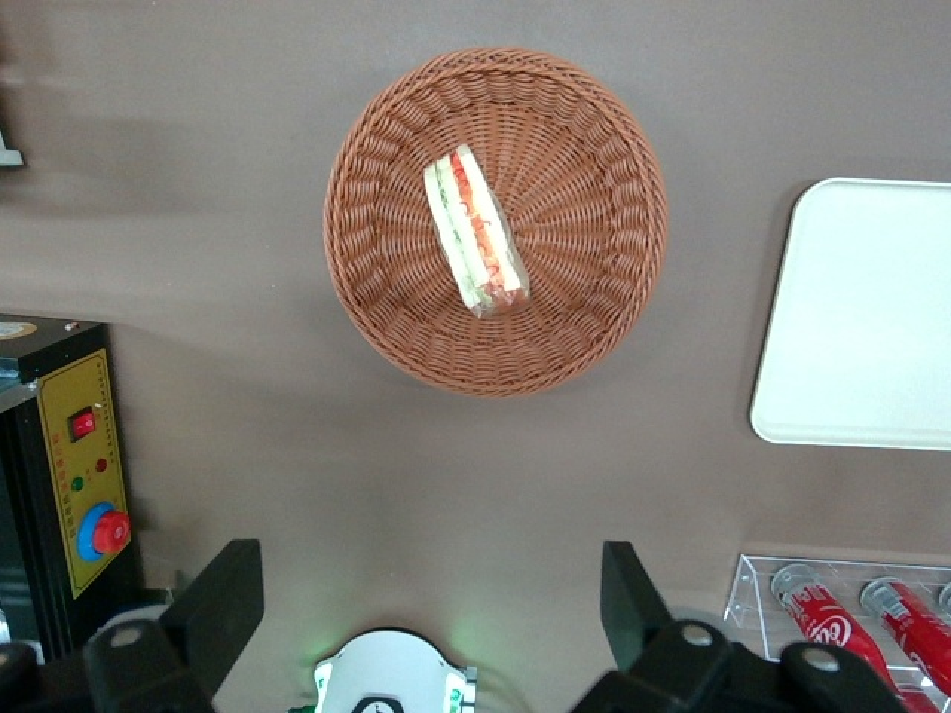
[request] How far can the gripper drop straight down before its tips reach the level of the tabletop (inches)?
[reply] I'd estimate 16.6 inches.
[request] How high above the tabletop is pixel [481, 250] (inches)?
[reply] It's 4.3 inches up.
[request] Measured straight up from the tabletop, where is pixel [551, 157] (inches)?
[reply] Its height is 0.6 inches.
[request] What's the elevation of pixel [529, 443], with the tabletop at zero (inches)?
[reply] It's 0.0 inches up.
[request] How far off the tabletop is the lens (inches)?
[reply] The camera is at 22.0 inches.
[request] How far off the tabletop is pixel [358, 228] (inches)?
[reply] Its height is 1.2 inches.
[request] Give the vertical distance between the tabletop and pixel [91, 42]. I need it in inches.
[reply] Its height is 0.0 inches.
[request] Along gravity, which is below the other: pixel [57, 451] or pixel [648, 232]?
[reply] Pixel [648, 232] is lower.
